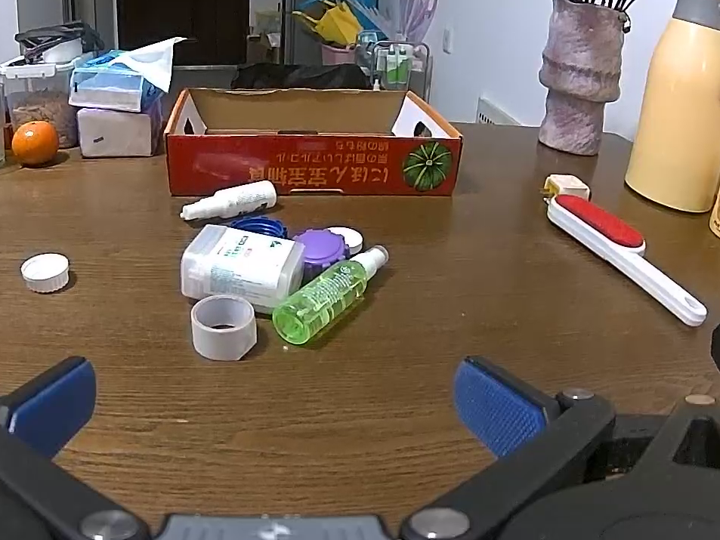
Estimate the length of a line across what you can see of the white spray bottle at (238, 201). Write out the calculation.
Actual span ≈ 10.1 cm
Edge pixels: (181, 213), (276, 194)
Apparent span = √((276 − 181)² + (213 − 194)²) = 97 px
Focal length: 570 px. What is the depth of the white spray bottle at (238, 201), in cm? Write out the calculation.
Depth = focal length × actual span / apparent span = 570 × 10.1 / 97 = 59.4 cm
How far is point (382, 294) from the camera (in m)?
0.458
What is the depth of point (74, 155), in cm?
74.7
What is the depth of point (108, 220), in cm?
57.3
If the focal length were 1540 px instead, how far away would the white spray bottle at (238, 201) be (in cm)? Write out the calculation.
Depth = focal length × actual span / apparent span = 1540 × 10.1 / 97 = 160.4 cm
